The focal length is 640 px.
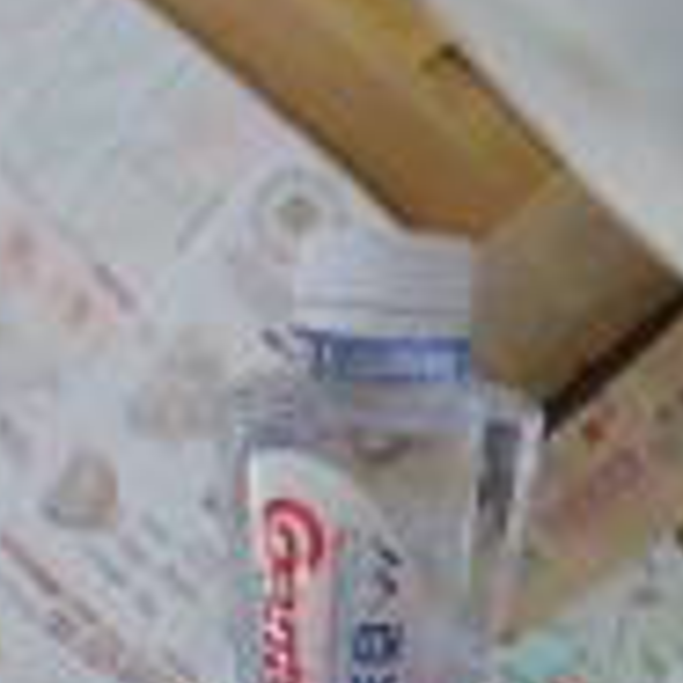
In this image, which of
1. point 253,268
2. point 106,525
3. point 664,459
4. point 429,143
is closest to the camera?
point 664,459

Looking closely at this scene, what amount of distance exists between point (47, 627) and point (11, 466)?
0.871ft

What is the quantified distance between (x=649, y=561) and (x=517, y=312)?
0.38 m

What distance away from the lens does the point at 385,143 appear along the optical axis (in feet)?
1.81

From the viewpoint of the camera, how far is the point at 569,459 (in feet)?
1.20

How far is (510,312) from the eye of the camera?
15.91 inches

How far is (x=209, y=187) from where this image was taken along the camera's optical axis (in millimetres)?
577

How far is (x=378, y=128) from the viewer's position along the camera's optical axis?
551 millimetres

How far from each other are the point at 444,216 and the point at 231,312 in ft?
0.70

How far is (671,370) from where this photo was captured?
0.34 meters

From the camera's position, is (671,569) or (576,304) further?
(671,569)

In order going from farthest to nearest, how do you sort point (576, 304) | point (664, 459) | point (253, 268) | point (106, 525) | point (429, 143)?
point (106, 525)
point (253, 268)
point (429, 143)
point (576, 304)
point (664, 459)

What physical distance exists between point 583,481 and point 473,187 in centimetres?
28.9

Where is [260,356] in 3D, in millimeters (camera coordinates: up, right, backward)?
(-13, -76, -608)

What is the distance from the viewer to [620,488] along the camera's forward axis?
36.3 centimetres

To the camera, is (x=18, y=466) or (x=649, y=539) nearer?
(x=649, y=539)

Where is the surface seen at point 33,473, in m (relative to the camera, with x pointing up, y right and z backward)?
(-0.151, -0.380, -0.713)

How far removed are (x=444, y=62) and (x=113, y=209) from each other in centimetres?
33.9

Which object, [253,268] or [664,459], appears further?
[253,268]

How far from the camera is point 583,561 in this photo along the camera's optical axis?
0.38 m

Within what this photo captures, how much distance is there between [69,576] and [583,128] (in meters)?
0.83

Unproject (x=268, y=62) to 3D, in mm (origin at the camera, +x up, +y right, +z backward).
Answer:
(260, -67, -552)

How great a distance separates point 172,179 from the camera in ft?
1.91
